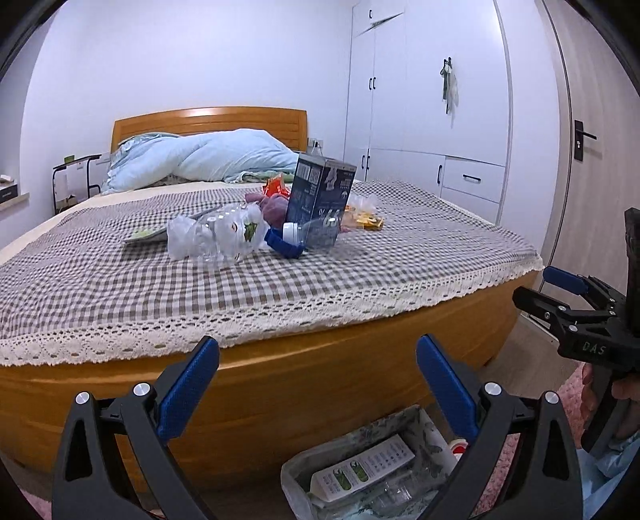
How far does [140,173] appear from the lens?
1.132 metres

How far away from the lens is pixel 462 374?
2.94 inches

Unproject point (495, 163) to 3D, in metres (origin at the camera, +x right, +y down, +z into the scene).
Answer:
(0.943, -0.556, 0.962)

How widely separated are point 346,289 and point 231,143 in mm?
1288

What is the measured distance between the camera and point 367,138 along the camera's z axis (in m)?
1.937

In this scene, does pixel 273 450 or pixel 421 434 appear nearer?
pixel 273 450

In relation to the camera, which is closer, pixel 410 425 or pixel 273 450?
pixel 273 450

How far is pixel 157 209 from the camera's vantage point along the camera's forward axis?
56.9cm

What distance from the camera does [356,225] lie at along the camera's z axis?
1.618 ft

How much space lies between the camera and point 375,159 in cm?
189.7

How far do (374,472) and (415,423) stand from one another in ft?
0.415

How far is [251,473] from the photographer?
0.288 m

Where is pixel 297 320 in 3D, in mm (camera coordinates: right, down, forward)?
(-18, 46, 215)

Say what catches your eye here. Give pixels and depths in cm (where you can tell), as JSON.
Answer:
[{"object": "crushed clear bottle", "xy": [216, 236]}, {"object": "upright dark blue carton", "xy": [322, 200], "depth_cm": 32.3}, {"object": "wooden footboard", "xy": [280, 392], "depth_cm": 21.9}, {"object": "white box", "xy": [360, 468], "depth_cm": 34.9}, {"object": "checked bedspread", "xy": [360, 272], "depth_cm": 28.6}, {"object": "blue cap", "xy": [287, 249], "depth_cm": 29.7}]

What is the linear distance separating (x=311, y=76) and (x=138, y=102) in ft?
5.355

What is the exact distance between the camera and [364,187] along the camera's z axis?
0.968 metres

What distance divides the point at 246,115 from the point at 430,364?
2.246 metres

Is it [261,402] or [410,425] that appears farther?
[410,425]
